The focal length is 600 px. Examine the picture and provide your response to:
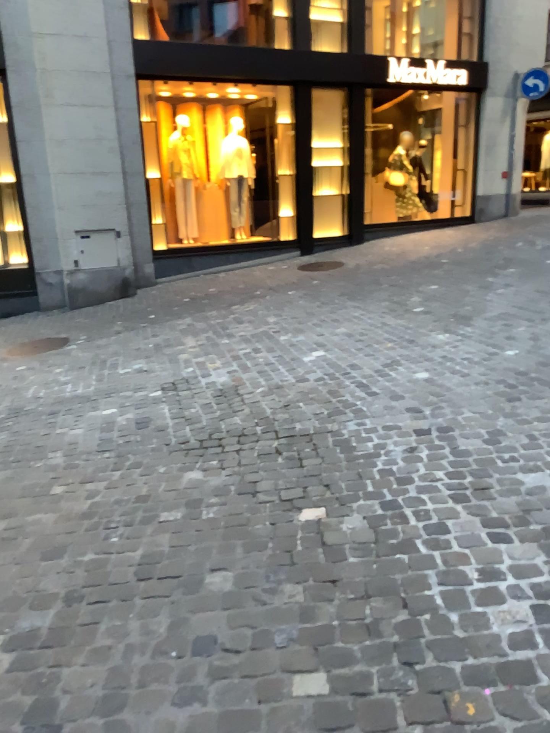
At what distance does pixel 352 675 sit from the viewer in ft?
5.24

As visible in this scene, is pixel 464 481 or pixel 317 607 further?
pixel 464 481

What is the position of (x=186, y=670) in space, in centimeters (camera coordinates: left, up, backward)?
(24, -87, -169)

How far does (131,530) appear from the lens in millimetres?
2533

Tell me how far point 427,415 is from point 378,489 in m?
0.90

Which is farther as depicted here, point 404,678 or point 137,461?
point 137,461

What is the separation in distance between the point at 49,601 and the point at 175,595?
45 cm

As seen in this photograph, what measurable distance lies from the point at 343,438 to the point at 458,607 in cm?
147

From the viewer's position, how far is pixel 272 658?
5.55 feet

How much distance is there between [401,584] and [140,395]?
292 centimetres

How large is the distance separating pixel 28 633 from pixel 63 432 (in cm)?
212

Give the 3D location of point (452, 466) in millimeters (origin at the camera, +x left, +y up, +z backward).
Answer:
(-814, -493, -2752)

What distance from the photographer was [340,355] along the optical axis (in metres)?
4.79

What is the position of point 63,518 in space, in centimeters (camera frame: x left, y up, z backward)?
(95, -72, -272)

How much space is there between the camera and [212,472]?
9.94 ft

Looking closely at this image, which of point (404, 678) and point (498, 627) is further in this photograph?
point (498, 627)

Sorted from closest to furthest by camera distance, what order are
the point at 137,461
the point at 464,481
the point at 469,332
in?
the point at 464,481, the point at 137,461, the point at 469,332

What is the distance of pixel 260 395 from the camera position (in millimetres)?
4121

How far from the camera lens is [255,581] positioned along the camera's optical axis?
6.81ft

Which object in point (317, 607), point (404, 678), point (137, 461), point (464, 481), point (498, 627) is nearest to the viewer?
point (404, 678)

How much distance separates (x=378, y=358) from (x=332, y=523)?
2359 millimetres

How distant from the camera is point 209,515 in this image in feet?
8.49

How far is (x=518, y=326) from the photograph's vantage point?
15.9 ft
